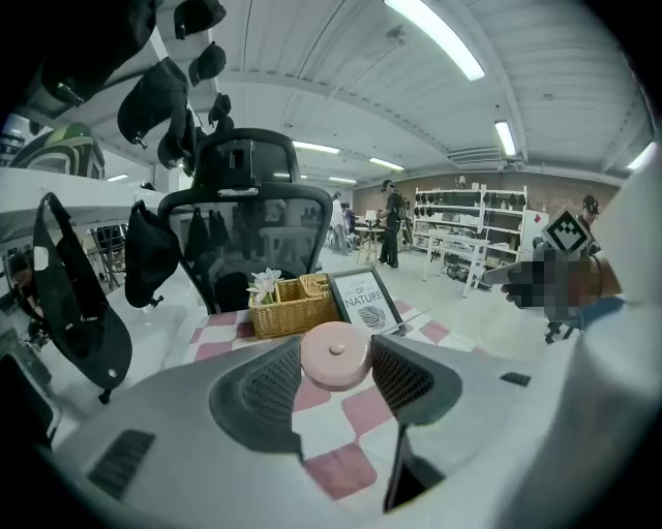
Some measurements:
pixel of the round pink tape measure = 333,352
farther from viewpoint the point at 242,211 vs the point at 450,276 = the point at 450,276
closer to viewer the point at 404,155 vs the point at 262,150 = the point at 262,150
